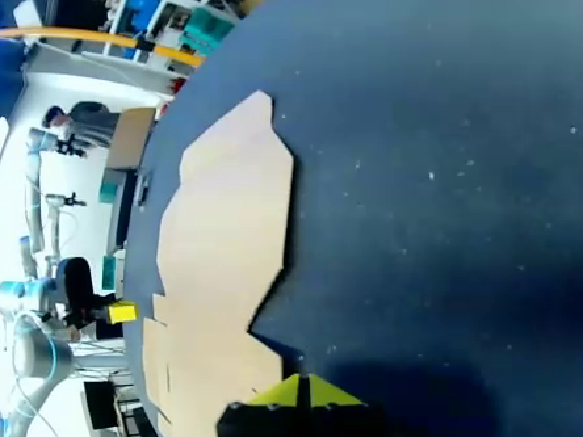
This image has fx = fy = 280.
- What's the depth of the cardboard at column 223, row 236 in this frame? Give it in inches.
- Maybe 8.1 inches.
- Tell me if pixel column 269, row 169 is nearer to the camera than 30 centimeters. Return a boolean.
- true
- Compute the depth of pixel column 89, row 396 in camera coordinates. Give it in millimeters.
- Depth: 1201 millimeters.
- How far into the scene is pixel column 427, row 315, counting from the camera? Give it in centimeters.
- Maybe 8.4 centimeters.
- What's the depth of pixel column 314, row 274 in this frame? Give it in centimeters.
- Maybe 13.0 centimeters.
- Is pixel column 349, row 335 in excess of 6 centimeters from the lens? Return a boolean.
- true
